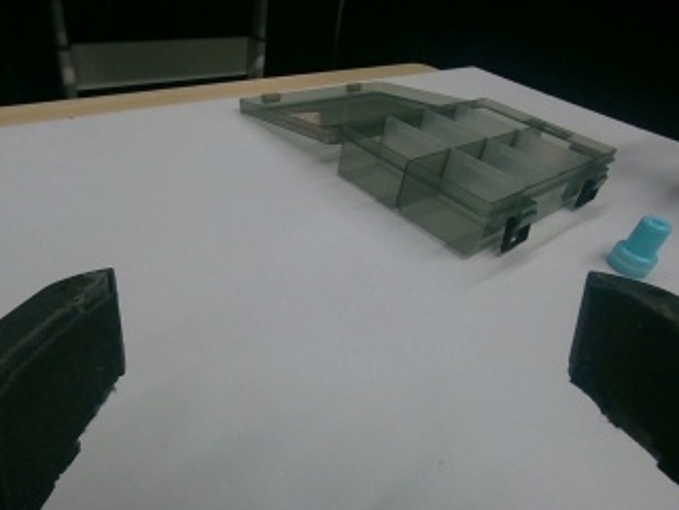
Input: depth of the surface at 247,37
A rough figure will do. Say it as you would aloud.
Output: One thousand eighty-eight millimetres.
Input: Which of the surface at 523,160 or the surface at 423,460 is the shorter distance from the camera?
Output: The surface at 423,460.
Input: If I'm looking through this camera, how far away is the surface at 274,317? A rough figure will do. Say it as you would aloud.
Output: Two hundred thirty-two millimetres.
